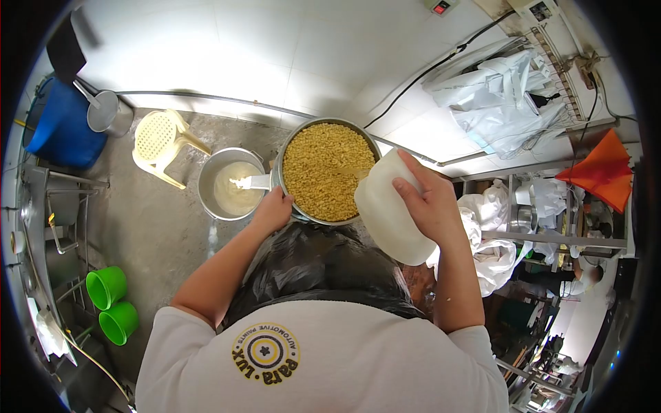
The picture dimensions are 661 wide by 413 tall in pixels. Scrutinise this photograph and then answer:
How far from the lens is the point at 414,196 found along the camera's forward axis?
0.292m

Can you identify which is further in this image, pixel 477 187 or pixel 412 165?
pixel 477 187

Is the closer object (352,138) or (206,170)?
(352,138)

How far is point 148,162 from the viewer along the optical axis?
769 millimetres

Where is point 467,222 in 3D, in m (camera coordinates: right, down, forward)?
(0.903, 0.078, 1.128)

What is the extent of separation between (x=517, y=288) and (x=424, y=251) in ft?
10.564

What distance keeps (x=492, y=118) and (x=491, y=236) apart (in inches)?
43.47

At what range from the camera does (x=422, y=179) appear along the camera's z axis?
0.284m

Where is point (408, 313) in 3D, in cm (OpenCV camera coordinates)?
(12.0, 14.9, 26.5)

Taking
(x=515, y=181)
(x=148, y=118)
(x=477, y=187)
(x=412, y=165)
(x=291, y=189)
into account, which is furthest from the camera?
(x=477, y=187)

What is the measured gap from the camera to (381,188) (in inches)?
13.06

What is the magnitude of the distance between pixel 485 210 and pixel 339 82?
4.117 feet

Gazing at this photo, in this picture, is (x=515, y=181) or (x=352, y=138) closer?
(x=352, y=138)

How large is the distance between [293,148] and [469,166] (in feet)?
4.384

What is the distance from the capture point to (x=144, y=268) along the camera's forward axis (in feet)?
3.803

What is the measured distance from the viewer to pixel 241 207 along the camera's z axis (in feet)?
4.168

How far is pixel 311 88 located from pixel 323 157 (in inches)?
18.71

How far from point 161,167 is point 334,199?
89.2 centimetres

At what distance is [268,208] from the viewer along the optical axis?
45.6cm

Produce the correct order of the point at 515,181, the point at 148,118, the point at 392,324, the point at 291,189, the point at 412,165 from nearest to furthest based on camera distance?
the point at 392,324
the point at 412,165
the point at 291,189
the point at 148,118
the point at 515,181

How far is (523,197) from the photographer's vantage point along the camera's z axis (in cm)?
98.8

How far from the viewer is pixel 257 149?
1.399 m

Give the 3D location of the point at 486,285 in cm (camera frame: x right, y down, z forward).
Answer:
(118.1, 55.6, 115.8)
